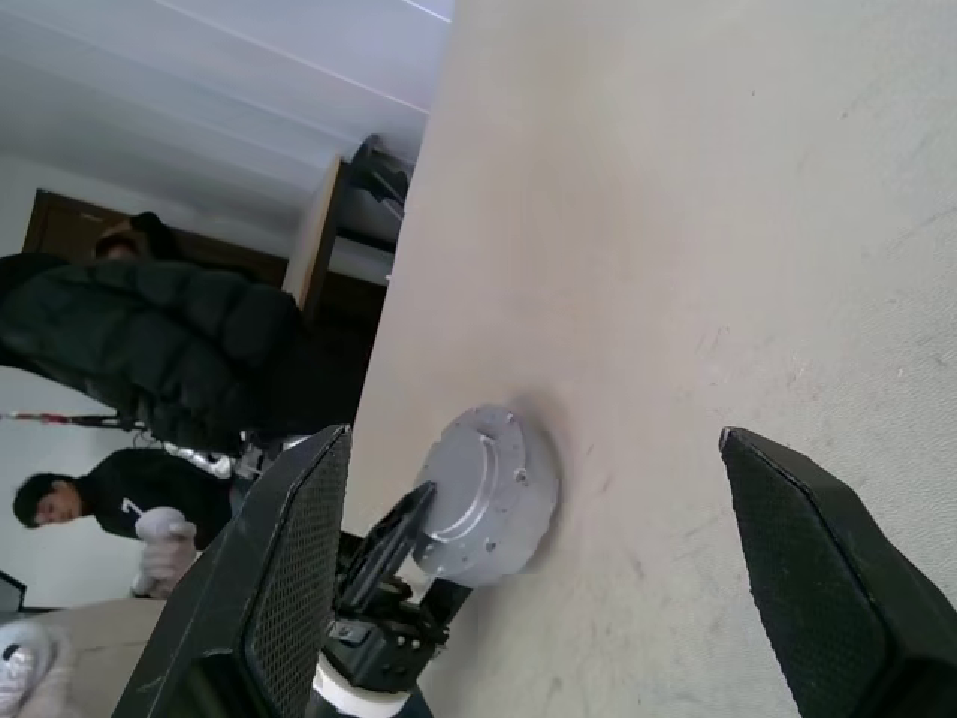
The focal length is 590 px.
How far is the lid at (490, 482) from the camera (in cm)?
27.7
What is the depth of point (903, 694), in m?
0.061
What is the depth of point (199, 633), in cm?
6.1
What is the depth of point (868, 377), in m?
0.157
